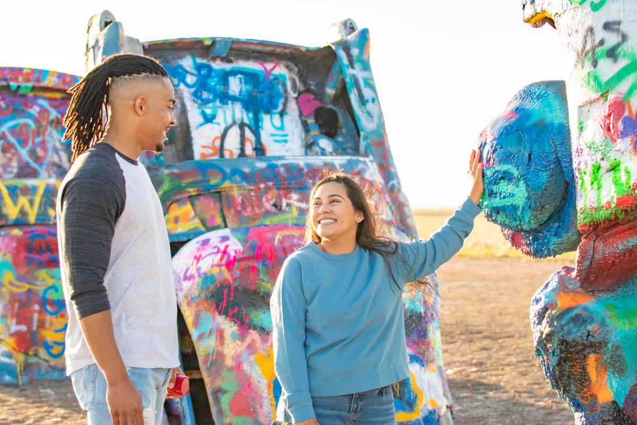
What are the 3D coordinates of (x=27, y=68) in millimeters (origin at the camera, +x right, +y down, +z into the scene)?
(-2258, -1114, 5840)

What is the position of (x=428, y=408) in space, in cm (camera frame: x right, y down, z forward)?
(52, 92, 354)

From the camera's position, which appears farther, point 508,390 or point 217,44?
point 508,390

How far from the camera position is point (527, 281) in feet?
39.6

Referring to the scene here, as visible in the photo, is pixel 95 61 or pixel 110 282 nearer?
pixel 110 282

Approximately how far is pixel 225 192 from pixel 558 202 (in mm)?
2180

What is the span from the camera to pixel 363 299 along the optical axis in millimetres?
2361

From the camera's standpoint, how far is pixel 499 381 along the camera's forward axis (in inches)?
223

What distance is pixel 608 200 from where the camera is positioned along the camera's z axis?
5.74ft

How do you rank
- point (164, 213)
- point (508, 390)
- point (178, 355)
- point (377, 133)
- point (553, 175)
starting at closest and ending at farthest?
point (553, 175), point (178, 355), point (164, 213), point (377, 133), point (508, 390)

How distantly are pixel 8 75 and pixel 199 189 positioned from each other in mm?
2854

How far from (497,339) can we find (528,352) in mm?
609

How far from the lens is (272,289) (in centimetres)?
350

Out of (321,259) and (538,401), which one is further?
(538,401)

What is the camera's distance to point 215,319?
11.4ft

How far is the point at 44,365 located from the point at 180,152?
257cm

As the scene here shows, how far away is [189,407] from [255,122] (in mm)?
1759

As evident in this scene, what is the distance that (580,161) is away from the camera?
5.90ft

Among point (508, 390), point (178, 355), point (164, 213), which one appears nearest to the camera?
point (178, 355)

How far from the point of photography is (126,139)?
2.25 meters

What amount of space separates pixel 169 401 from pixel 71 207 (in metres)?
1.77

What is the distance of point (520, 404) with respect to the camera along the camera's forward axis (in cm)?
509

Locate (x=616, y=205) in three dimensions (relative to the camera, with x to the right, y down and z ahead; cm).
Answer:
(69, -2, 174)
